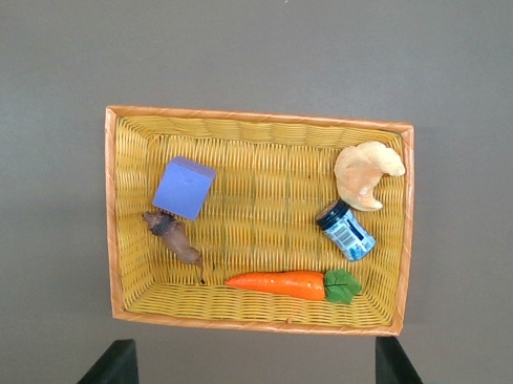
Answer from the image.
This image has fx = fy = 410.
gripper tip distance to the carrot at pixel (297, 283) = 0.412 m
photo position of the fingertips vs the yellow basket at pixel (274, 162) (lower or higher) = lower
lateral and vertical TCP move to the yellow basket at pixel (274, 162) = 0.000 m to the right and 0.059 m up
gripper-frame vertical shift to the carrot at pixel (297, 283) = 0.110 m down
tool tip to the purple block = 0.381 m
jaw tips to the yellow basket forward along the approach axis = 0.424 m
